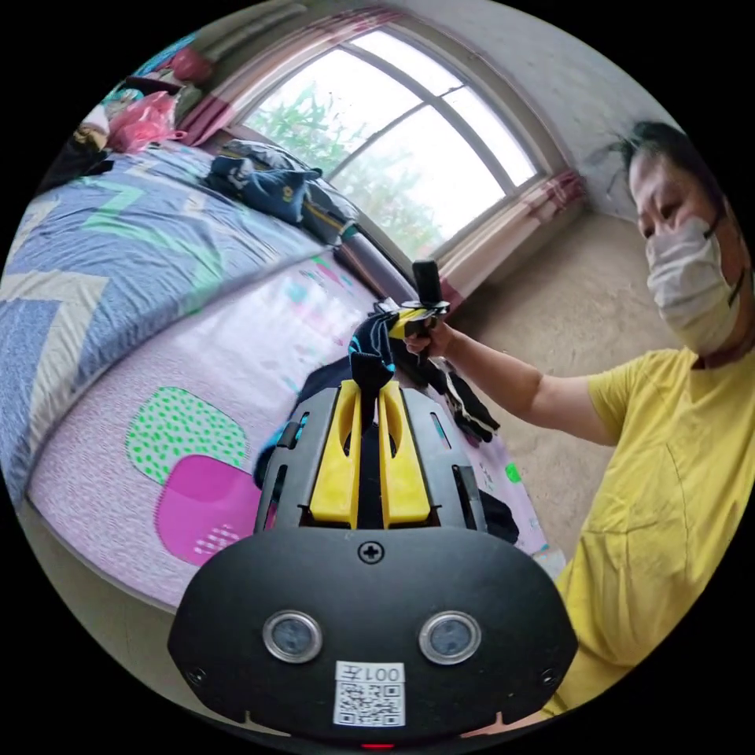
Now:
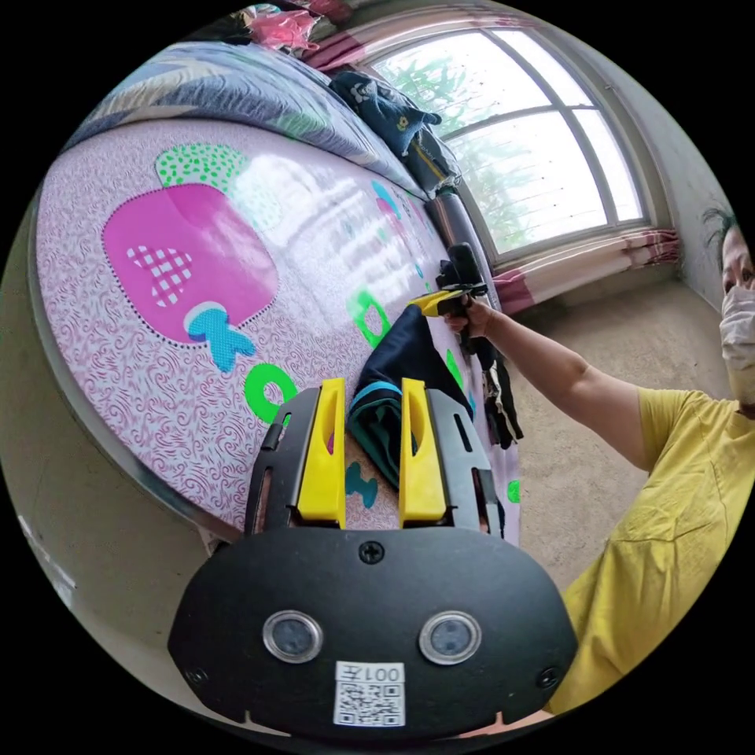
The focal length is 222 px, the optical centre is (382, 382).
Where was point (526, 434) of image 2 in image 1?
[502, 422]
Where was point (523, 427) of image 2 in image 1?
[497, 417]
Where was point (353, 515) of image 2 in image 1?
hidden
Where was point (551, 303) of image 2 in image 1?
[479, 290]
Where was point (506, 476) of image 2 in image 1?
[500, 463]
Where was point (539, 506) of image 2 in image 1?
[538, 477]
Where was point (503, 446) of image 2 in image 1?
[486, 440]
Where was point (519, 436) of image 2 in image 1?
[495, 427]
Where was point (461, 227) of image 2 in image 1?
[374, 263]
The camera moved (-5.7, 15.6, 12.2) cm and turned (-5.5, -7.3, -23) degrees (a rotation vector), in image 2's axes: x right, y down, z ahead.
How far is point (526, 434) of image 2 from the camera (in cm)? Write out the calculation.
Same point in image 1: (502, 422)
Lens distortion: too large to triangulate
Estimated depth ≈ 133.8 cm
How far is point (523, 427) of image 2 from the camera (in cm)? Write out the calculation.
Same point in image 1: (497, 417)
Lens distortion: too large to triangulate
Estimated depth ≈ 139.2 cm
